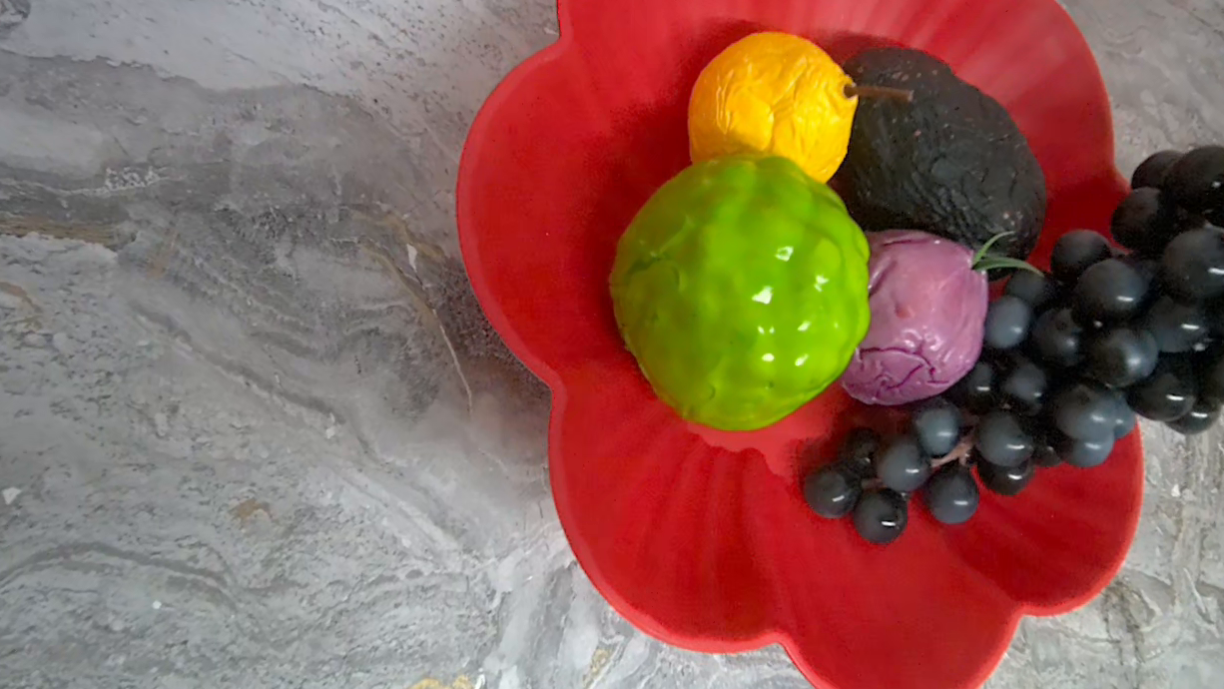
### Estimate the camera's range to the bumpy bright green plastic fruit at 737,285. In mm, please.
171 millimetres.

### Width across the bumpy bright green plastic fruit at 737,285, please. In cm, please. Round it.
7 centimetres.

